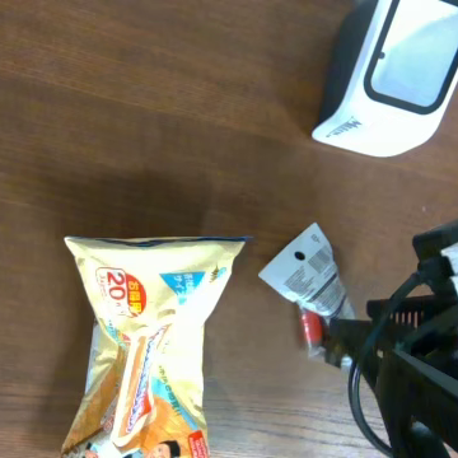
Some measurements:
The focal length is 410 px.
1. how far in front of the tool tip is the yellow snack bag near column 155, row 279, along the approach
The yellow snack bag near column 155, row 279 lies ahead of the gripper tips, along the gripper axis, by 0.170 m.
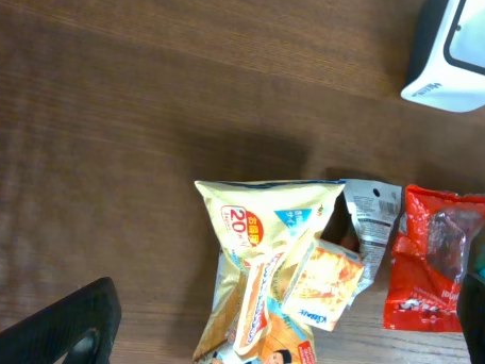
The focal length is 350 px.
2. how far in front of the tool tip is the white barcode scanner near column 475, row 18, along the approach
The white barcode scanner near column 475, row 18 lies ahead of the gripper tips, along the gripper axis, by 0.276 m.
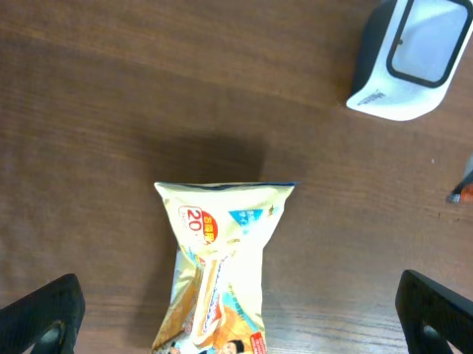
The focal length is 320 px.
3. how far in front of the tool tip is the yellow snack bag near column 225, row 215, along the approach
The yellow snack bag near column 225, row 215 lies ahead of the gripper tips, along the gripper axis, by 0.170 m.
